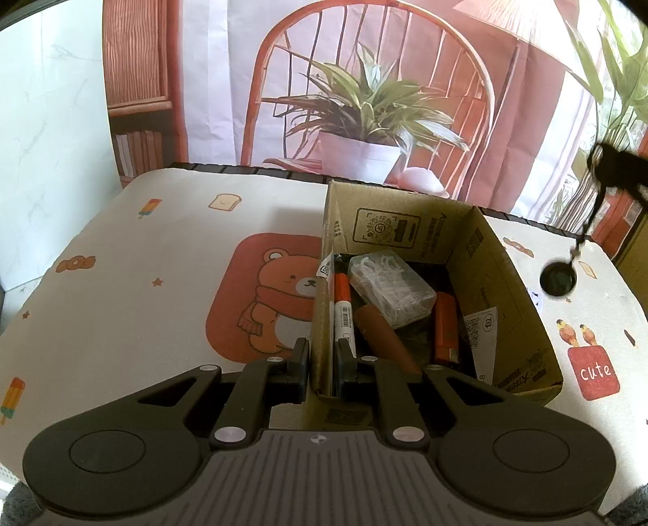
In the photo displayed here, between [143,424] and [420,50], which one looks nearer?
[143,424]

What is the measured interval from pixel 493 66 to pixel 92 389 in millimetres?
641

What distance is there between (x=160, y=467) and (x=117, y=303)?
27.8 cm

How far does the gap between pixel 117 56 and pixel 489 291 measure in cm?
69.7

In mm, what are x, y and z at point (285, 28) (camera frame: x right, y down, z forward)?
(-55, -378, 343)

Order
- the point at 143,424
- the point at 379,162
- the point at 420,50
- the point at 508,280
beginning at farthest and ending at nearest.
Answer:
the point at 379,162 > the point at 420,50 > the point at 508,280 > the point at 143,424

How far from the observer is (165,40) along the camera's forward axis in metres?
0.344

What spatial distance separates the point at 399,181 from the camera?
1.665 ft

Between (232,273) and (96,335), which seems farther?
(232,273)

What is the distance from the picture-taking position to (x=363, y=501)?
4.1 cm

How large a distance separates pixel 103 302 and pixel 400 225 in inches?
12.85

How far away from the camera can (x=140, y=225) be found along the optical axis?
0.355 m

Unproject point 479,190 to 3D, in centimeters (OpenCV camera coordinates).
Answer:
(29.6, -16.0, 49.4)

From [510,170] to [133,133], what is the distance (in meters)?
0.739

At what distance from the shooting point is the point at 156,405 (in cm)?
6.9

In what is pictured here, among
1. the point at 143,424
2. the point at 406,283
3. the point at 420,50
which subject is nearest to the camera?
the point at 143,424

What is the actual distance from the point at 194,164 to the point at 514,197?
627mm

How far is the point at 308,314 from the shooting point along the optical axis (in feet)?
0.918

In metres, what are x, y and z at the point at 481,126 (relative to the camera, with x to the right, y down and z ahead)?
(0.268, -0.251, 0.408)

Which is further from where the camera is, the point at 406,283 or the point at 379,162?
the point at 379,162

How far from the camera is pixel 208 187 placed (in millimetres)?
441

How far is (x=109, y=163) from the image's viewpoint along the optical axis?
631mm

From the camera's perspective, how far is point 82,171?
1.840ft
